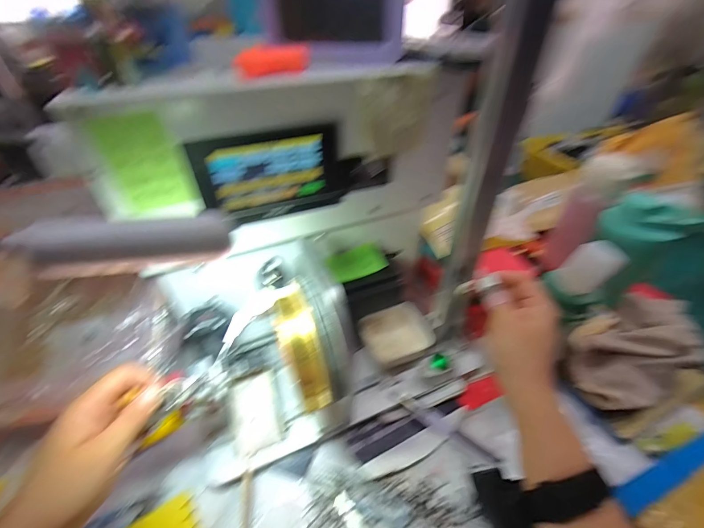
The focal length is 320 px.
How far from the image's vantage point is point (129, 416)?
0.260 meters

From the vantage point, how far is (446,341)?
451mm

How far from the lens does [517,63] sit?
233mm

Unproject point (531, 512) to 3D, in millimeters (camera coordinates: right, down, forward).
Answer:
(154, 214, 274)

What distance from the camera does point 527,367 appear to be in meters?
0.299

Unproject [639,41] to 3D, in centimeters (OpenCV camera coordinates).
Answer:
(97.8, -75.8, 108.7)

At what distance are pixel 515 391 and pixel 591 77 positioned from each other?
1.462 meters

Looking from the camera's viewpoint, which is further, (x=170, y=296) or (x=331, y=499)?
(x=170, y=296)

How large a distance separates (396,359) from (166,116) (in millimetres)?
346

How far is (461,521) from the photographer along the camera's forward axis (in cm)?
31.5

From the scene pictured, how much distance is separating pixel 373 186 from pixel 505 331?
201 mm

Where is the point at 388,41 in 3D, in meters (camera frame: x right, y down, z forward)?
(0.034, -0.206, 0.294)

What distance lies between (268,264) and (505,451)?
33.3 centimetres

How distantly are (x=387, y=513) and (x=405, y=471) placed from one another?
0.042 metres

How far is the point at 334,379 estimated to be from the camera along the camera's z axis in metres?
0.255

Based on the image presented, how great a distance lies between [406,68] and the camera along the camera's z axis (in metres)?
0.292

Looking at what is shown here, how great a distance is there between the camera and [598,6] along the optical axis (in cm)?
111.7

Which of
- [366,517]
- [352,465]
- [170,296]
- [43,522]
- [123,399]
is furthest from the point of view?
[170,296]

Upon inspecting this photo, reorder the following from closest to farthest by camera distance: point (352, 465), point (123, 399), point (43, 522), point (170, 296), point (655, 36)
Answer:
1. point (43, 522)
2. point (123, 399)
3. point (352, 465)
4. point (170, 296)
5. point (655, 36)

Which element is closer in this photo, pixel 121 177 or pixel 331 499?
pixel 121 177

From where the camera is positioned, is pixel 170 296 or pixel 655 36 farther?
pixel 655 36

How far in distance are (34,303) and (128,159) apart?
31.3 cm

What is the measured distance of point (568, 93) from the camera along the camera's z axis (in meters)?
1.296
